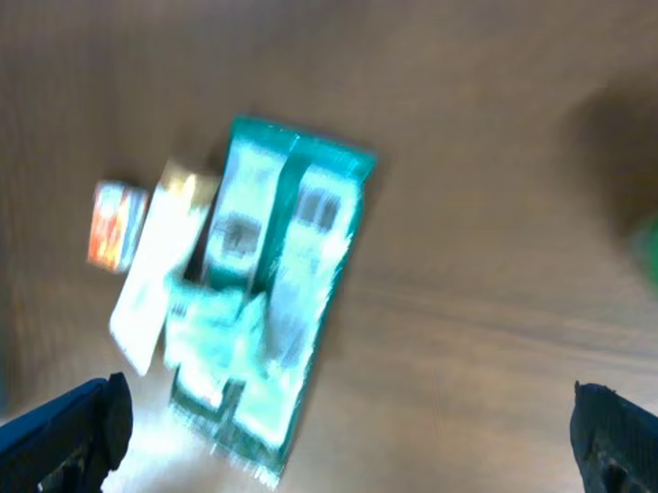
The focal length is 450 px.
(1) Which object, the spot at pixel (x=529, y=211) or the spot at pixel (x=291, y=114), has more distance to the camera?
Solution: From the camera's viewpoint, the farther of the spot at pixel (x=529, y=211) and the spot at pixel (x=291, y=114) is the spot at pixel (x=291, y=114).
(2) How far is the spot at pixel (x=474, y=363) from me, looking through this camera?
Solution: The camera is separated from the spot at pixel (x=474, y=363) by 325 mm.
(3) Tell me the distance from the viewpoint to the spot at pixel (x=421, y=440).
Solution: The camera's distance to the spot at pixel (x=421, y=440) comes out to 347 mm.
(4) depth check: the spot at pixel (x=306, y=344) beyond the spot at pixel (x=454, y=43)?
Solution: Yes.
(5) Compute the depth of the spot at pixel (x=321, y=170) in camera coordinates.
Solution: From where the picture was taken, the spot at pixel (x=321, y=170) is about 355 mm away.
